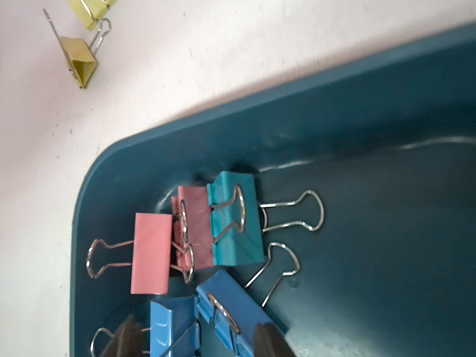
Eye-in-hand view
Q1. Which way — left or right — should the gripper slide to avoid the blue clip @ column 236, row 229?
A1. left

Q2. Is the gripper misaligned with the pink clip @ column 192, row 235 by more than 0.04 meters?
A2. no

